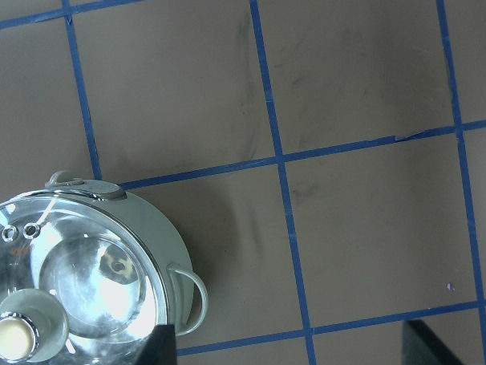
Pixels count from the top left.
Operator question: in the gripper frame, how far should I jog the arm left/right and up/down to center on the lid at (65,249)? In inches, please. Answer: Left: 8.6 inches / down: 0.9 inches.
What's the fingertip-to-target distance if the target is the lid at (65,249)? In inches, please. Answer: 12.6 inches.
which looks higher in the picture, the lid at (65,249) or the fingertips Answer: The lid at (65,249).
